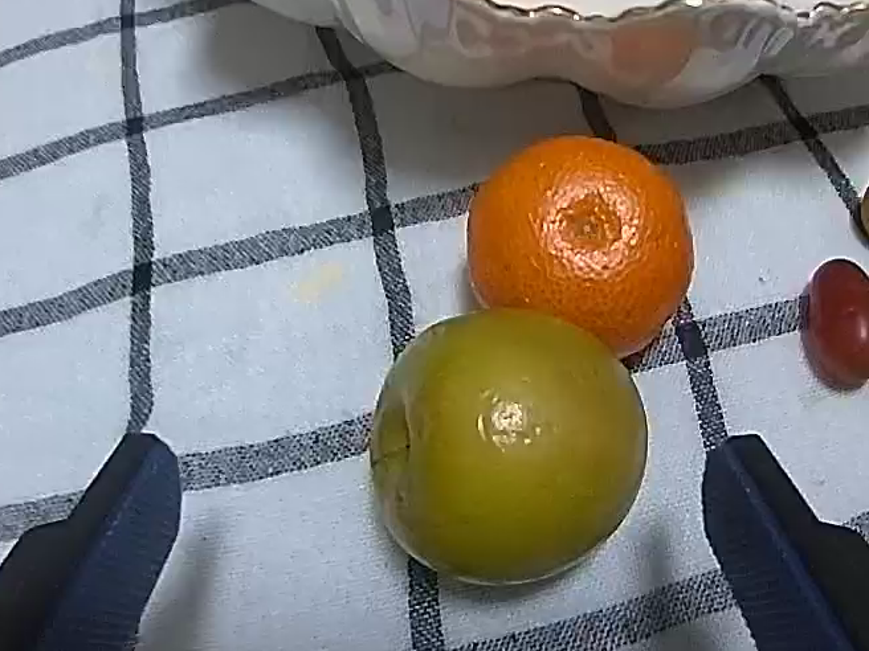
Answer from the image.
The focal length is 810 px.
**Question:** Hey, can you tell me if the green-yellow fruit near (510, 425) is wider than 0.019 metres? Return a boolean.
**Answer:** True

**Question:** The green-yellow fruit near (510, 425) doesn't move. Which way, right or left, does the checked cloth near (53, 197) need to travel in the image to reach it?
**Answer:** Right.

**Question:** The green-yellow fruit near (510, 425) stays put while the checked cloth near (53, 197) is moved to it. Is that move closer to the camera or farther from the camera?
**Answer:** Closer.

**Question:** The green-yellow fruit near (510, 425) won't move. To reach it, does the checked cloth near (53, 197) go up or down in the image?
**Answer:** Down.

